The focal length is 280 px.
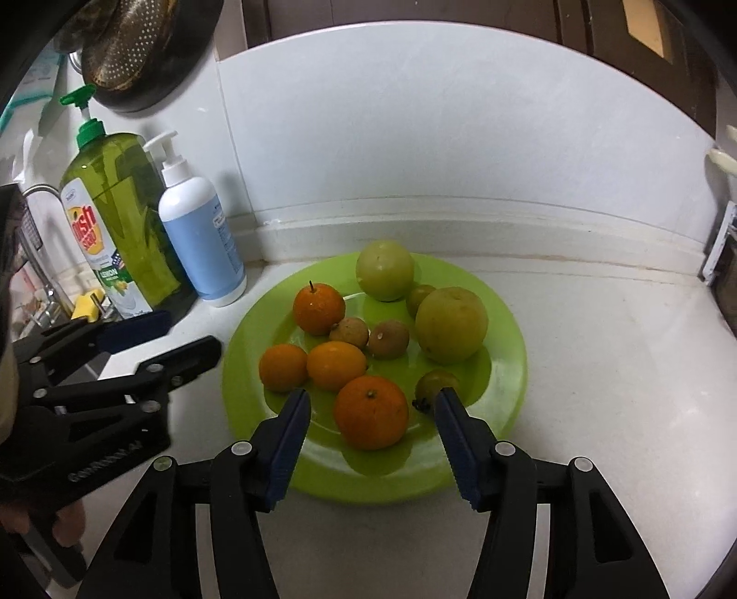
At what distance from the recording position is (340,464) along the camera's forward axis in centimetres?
14.4

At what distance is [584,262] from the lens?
27.8 cm

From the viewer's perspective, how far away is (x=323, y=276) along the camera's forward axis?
26.3 centimetres

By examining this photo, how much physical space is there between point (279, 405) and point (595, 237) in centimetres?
37.3

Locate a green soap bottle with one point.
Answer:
(115, 230)

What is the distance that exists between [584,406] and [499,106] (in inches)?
10.48

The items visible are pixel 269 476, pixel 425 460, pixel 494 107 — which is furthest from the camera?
pixel 494 107

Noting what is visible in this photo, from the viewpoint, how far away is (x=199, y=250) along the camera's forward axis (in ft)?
0.728

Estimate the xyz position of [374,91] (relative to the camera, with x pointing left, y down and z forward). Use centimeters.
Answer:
(-0.2, -20.3, 19.7)

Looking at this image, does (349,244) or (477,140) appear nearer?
(477,140)

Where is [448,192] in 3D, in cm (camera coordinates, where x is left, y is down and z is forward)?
(-7.8, -12.7, 26.5)

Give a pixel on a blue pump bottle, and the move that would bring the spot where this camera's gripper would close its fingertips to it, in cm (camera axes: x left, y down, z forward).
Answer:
(200,240), offset (15.7, -10.6, 8.8)

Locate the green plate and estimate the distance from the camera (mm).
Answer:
(501,368), 175 mm

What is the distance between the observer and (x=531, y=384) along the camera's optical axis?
181 millimetres

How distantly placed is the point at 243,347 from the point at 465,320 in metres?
0.165

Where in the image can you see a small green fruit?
(435,383)

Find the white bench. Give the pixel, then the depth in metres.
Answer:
[599, 414], 0.151 metres

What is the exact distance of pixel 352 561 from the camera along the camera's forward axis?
0.112 metres

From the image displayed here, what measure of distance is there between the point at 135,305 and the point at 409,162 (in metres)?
0.323

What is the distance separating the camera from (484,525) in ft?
0.389

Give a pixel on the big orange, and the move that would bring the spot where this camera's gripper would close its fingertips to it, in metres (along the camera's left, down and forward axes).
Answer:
(371, 411), offset (0.002, 0.012, 0.011)

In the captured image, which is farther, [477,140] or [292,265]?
[292,265]

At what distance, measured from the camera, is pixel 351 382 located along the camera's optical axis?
155 millimetres
